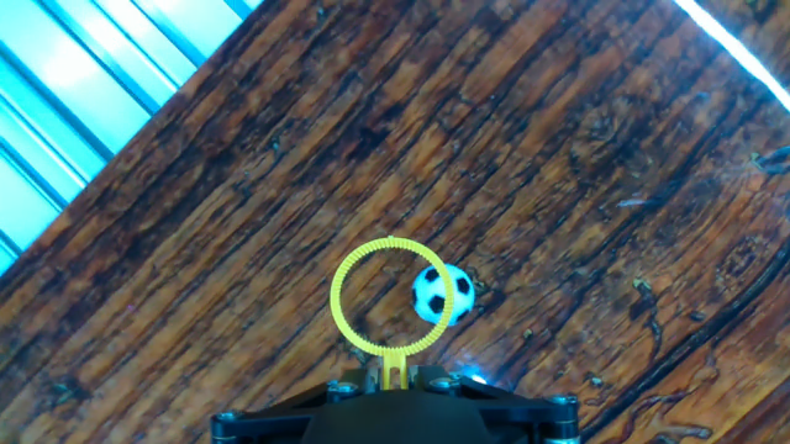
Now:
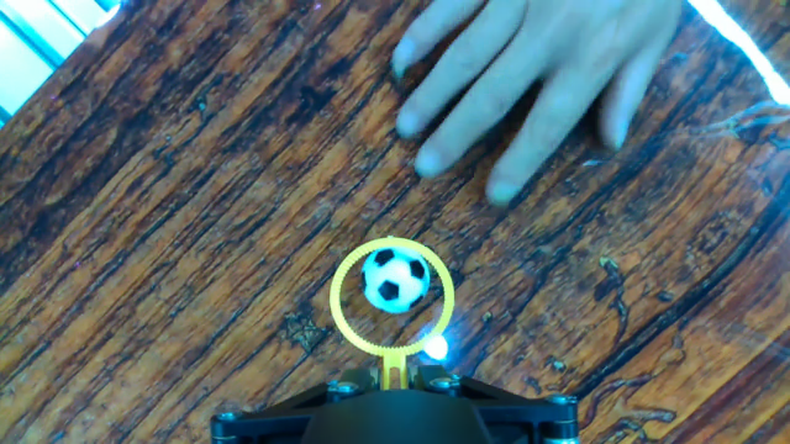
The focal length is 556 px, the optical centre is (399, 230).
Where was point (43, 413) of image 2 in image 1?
[127, 415]
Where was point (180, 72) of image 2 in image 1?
[258, 117]
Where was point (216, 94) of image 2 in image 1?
[288, 135]
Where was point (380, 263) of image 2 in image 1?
[430, 280]
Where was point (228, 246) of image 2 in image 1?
[295, 266]
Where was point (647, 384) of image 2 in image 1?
[682, 400]
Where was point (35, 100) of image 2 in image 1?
[135, 141]
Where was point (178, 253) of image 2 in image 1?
[251, 273]
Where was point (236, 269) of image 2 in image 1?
[301, 287]
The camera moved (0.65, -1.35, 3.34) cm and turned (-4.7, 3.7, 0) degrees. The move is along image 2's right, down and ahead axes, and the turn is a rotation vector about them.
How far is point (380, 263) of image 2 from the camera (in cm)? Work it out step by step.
Same point in image 1: (430, 280)
Lens distortion: small
Corrected for the turn = (430, 280) rotated by (4.7, -3.7, 0) degrees = (394, 234)
Parallax in y = 234 - 263 = -29 px
Pixels from centre = 234 - 230 = 4 px
Depth = (focal length * move down - pixels from centre * move ahead) / parallax = (556 * (-1.35) - 4 * 3.34) / (-29) = (-750.6 - 13.36) / (-29) = -763.96 / (-29) = 26.3 cm
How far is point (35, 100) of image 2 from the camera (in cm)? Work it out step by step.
Same point in image 1: (135, 141)
Lens distortion: small
Corrected for the turn = (135, 141) rotated by (4.7, -3.7, 0) degrees = (84, 90)
Parallax in x = 84 - 35 = 49 px
Pixels from centre = 84 - 399 = -315 px
Depth = (focal length * move right - pixels from centre * move ahead) / parallax = (556 * 0.65 - (-315) * 3.34) / 49 = (361.4 - (-1052.1)) / 49 = 1413.5 / 49 = 28.8 cm
